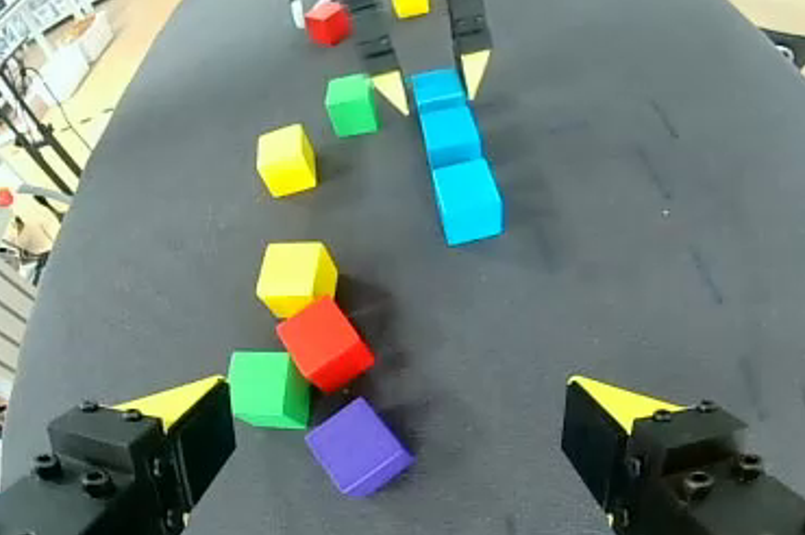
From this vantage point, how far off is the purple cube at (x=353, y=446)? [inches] 6.4 inches.
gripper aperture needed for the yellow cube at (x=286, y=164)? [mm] 35 millimeters.
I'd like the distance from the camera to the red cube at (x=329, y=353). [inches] 7.5 inches.
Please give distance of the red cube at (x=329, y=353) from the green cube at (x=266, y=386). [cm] 3.2 centimeters.
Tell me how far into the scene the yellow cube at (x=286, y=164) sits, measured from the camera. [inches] 10.7 inches.
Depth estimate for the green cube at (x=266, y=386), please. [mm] 184 millimeters.
